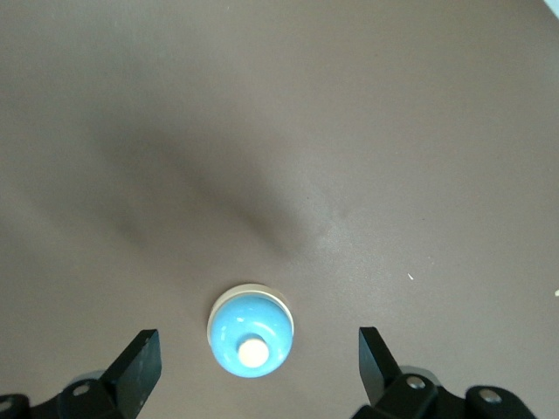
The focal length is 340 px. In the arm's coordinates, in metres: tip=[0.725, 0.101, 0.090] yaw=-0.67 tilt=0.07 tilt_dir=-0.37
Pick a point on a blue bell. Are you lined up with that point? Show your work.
Blue bell: pixel (251, 330)
Going straight down, the gripper lands at: (257, 278)
Offset right in the picture ≈ -0.006 m
Offset up in the picture ≈ -0.024 m
Picture right, in the arm's axes = (cos(yaw), sin(yaw)) = (cos(-0.67), sin(-0.67)) = (0.784, -0.621)
Picture up, in the arm's axes = (-sin(yaw), cos(yaw)) = (0.621, 0.784)
Move = offset right × picture right + offset up × picture up = -0.006 × (0.784, -0.621) + (-0.024) × (0.621, 0.784) = (-0.020, -0.015) m
New position = tip + move = (0.725, 0.101) + (-0.020, -0.015) = (0.705, 0.086) m
Distance to move = √((-0.020)² + (-0.015)²) = 0.025 m
Lined up (within 0.02 m)? 0.025 ≥ 0.02, so no
